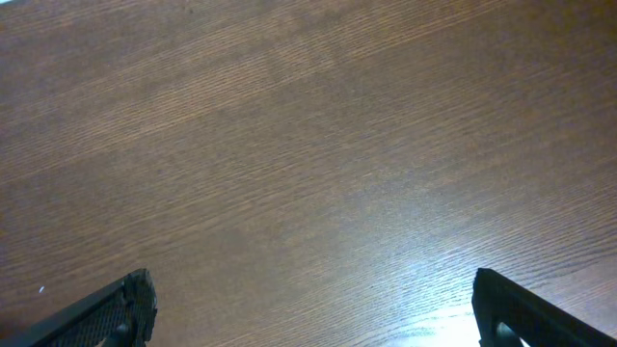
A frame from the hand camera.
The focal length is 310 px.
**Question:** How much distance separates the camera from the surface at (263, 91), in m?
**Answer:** 0.29 meters

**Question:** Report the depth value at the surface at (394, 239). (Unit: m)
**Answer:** 0.30 meters

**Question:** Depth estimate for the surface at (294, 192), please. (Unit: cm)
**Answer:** 29 centimeters

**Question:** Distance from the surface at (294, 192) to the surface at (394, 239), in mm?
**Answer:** 105 millimeters

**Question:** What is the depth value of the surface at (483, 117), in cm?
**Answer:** 30 centimeters

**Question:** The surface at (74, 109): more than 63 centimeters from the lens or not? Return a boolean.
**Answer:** false

